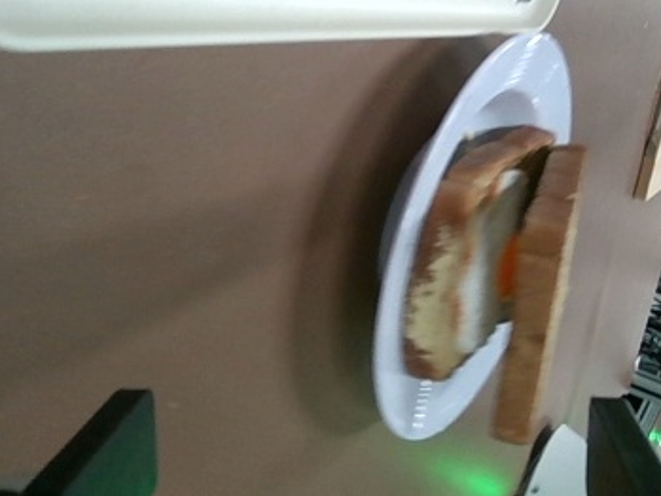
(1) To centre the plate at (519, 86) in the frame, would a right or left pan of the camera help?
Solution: Right.
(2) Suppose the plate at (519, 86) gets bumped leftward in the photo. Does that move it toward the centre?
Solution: Yes.
